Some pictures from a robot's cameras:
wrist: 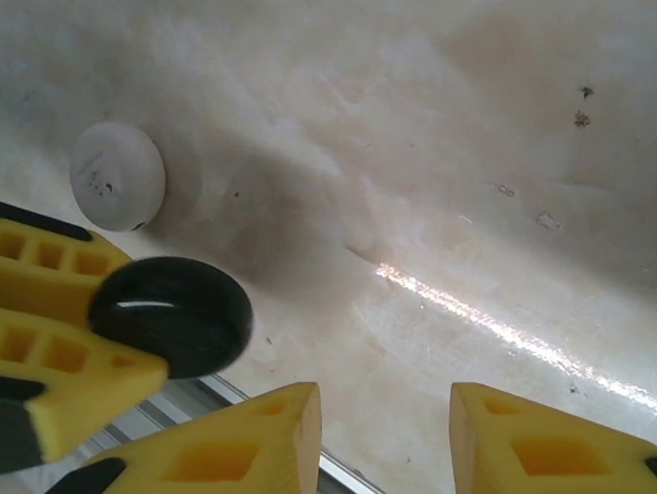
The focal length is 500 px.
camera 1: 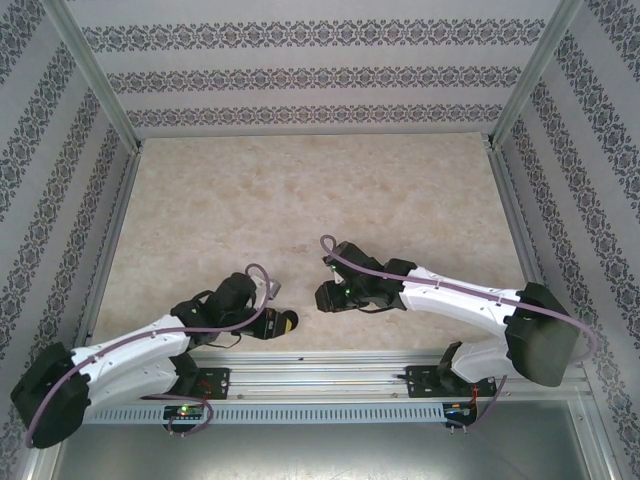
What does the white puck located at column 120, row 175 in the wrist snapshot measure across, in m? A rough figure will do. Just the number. 0.04
